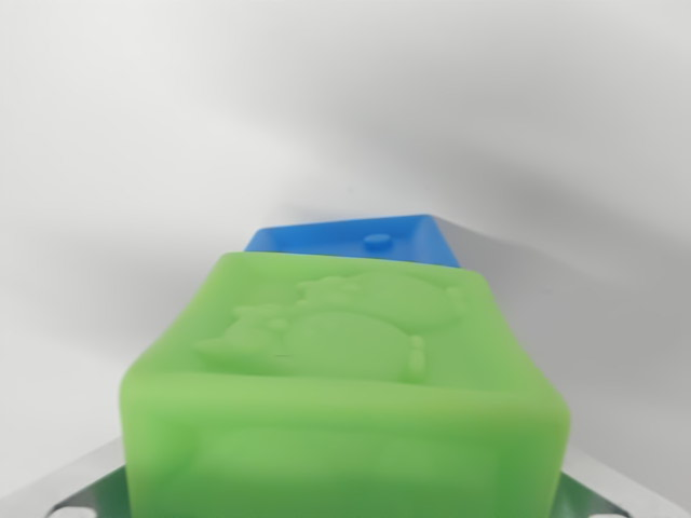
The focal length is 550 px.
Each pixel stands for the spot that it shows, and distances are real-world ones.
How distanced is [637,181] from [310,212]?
97 millimetres

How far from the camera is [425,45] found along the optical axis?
151 millimetres

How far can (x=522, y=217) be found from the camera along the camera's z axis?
0.164 meters

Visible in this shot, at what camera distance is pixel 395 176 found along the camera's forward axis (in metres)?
0.161

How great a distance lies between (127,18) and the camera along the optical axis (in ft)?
0.486

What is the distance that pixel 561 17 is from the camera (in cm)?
14.8

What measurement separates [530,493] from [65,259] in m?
0.149

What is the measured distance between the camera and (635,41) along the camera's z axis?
0.493ft

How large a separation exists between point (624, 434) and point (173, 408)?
16.9 centimetres

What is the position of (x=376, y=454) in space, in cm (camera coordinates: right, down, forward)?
(0.3, 2.5, 7.0)

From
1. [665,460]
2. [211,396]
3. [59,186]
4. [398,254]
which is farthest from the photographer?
[665,460]

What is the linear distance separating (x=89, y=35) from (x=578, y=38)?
0.133 m

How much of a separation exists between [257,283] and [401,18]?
0.092 metres

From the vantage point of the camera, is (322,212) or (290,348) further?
(322,212)

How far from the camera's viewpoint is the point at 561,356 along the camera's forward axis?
0.584 ft

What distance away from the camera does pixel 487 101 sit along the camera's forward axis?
0.155 meters

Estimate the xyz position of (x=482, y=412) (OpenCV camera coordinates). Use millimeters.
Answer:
(16, 19, 69)

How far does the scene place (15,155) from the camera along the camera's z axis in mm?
158

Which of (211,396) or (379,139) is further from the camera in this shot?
(379,139)

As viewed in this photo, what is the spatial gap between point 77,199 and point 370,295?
11.2 cm

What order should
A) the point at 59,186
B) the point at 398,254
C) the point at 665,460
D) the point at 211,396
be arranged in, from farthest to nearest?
1. the point at 665,460
2. the point at 59,186
3. the point at 398,254
4. the point at 211,396

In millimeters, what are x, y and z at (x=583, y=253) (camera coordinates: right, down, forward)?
(70, -2, 168)

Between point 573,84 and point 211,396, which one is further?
point 573,84
